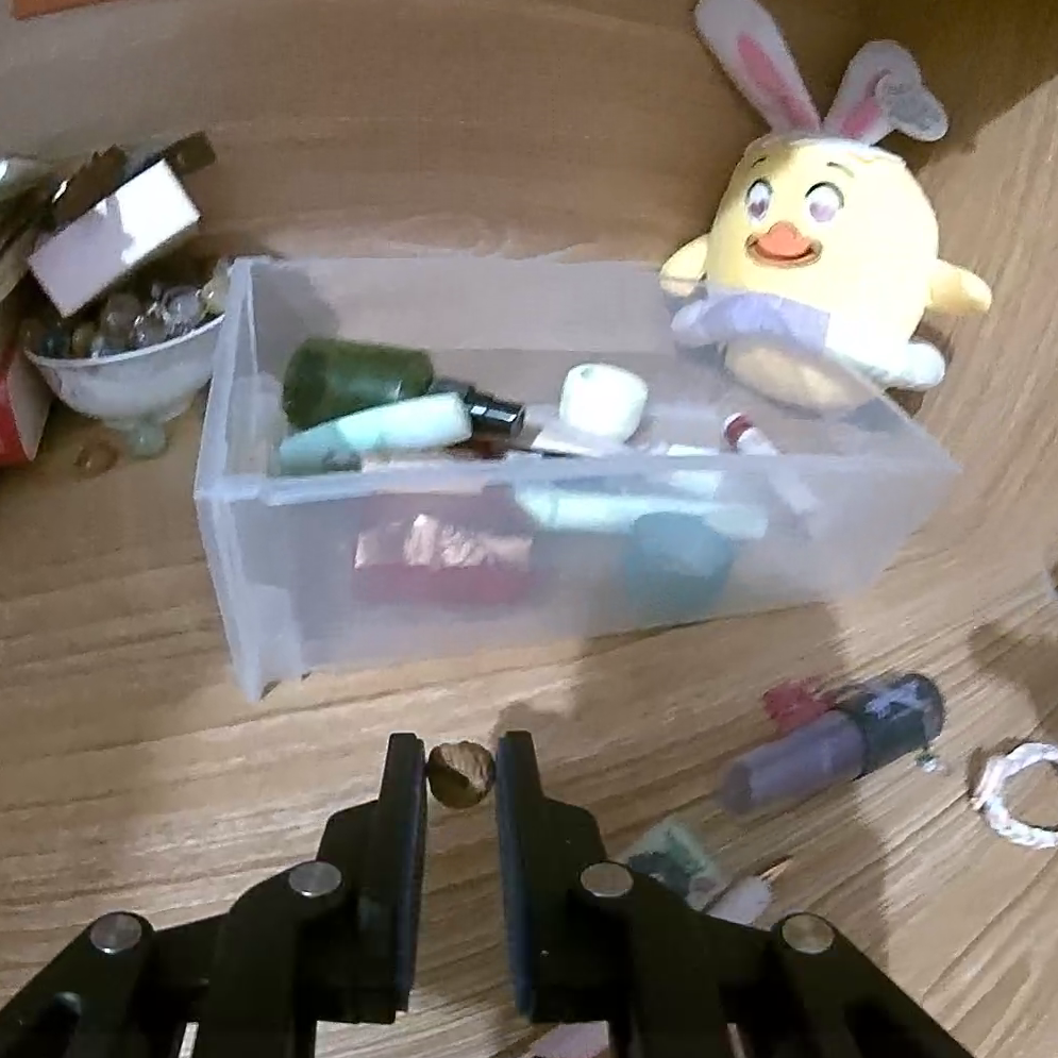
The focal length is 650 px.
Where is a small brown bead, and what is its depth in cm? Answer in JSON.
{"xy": [462, 776], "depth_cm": 12.9}
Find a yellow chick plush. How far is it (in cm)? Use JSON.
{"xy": [825, 274], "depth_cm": 28.2}
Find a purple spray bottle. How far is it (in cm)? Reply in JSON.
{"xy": [804, 769], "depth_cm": 16.4}
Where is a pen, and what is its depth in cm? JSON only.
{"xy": [740, 896], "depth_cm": 14.5}
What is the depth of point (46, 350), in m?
0.221
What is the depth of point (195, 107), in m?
0.240
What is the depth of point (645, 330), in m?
0.306
